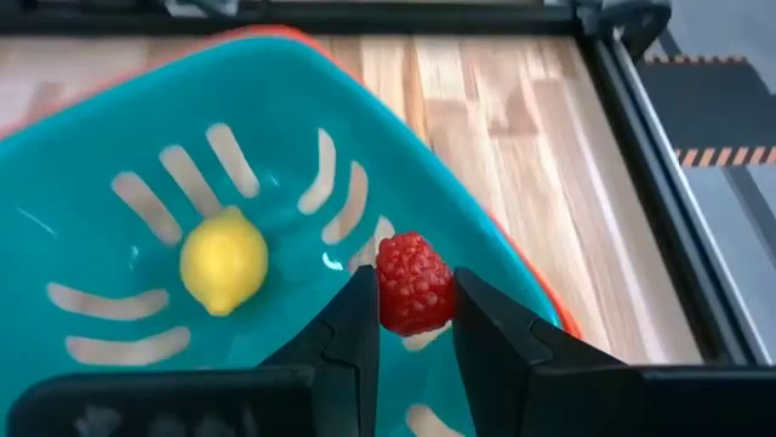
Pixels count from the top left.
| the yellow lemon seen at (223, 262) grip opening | 4.7 cm |
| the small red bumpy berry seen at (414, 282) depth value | 10.0 cm |
